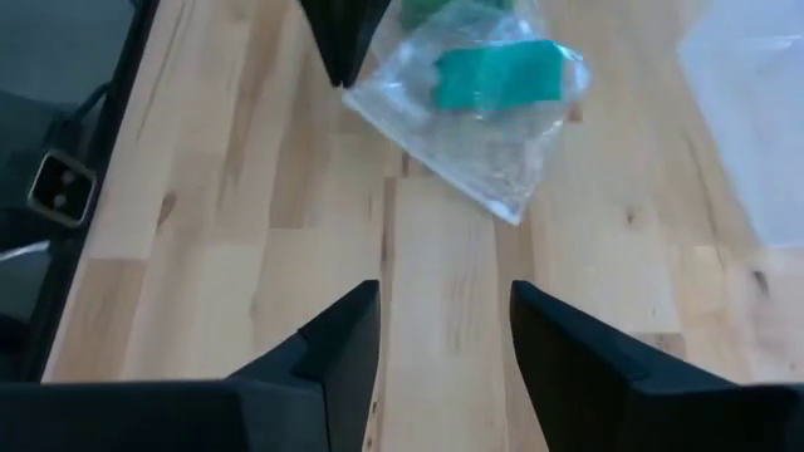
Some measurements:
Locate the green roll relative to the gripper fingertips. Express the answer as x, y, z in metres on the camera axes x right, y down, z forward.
(0.070, -0.155, 0.252)
